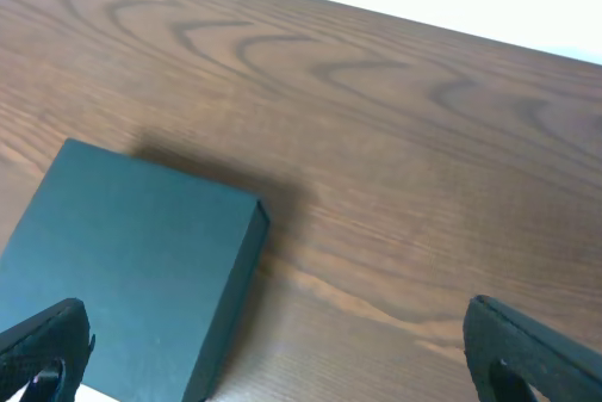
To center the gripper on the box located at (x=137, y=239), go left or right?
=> left
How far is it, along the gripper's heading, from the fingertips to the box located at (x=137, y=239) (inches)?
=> 8.0 inches
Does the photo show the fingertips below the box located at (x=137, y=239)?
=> yes
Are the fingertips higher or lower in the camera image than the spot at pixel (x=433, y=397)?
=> higher
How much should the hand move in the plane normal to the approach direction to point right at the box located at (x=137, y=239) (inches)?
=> left: 4.4 inches; down: 4.1 inches
